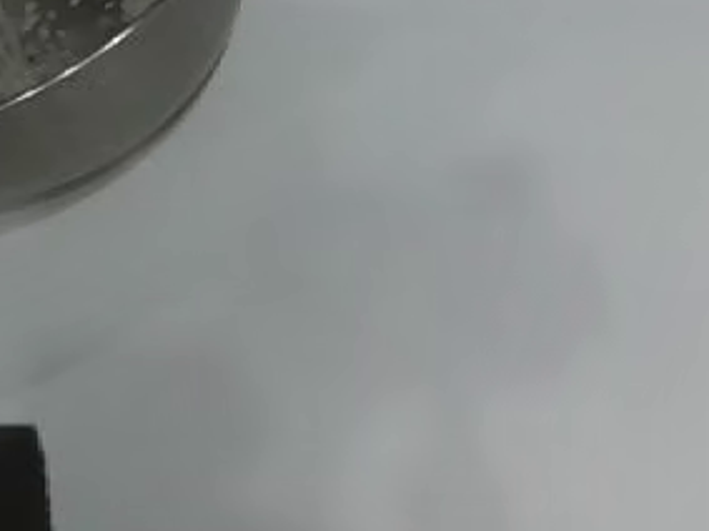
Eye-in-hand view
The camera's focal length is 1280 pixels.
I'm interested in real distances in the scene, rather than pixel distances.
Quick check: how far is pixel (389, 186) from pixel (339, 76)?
around 52 millimetres
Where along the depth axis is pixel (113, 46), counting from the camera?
around 342 millimetres
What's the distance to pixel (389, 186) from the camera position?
around 415 millimetres
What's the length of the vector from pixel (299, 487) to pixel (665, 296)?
around 121 millimetres
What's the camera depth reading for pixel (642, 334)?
around 375 millimetres
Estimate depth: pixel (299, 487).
around 362 millimetres
